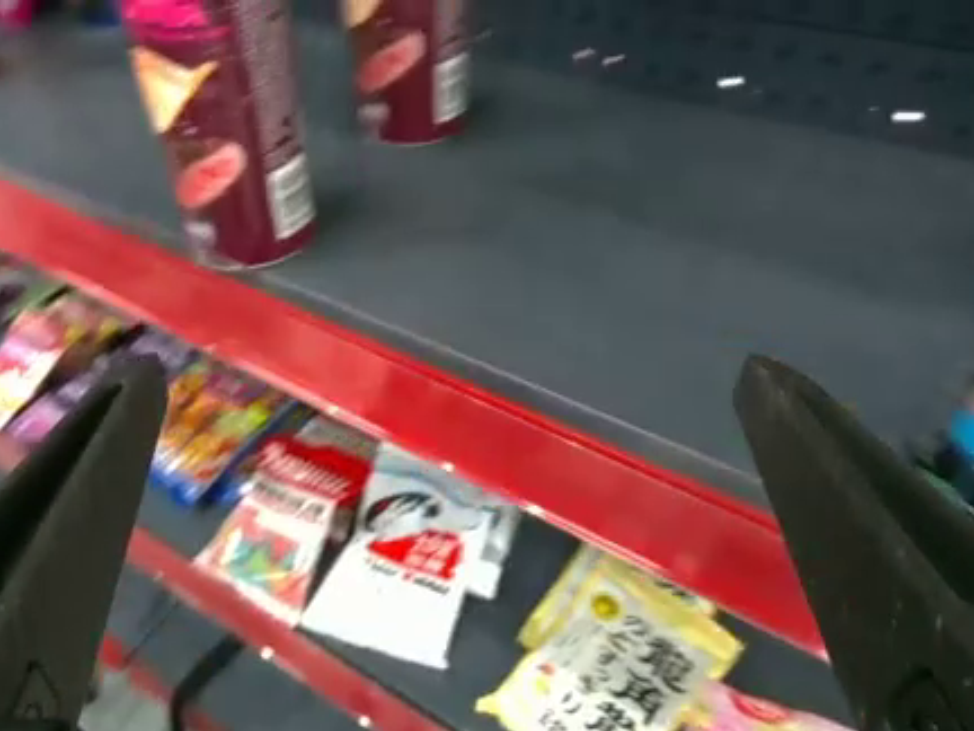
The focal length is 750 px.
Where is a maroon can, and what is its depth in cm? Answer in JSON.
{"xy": [215, 43], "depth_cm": 28.3}
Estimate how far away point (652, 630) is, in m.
0.647
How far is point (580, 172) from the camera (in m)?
0.416
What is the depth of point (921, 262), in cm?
34.4
